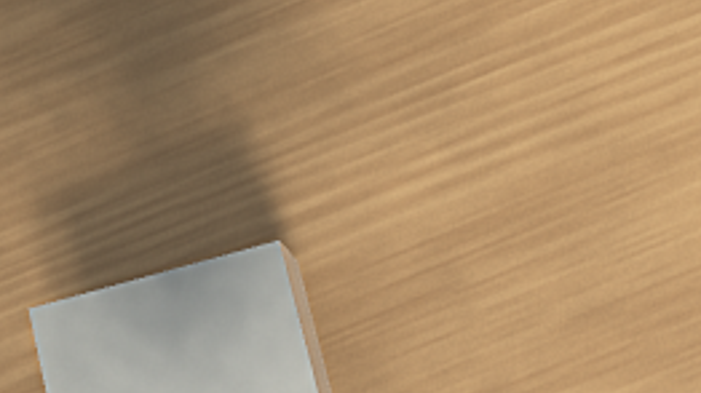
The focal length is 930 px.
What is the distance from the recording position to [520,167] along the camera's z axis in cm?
23.5

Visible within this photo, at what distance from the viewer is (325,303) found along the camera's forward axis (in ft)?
0.757

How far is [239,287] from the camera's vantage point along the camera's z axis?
0.644 feet

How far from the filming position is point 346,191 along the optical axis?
0.236 metres
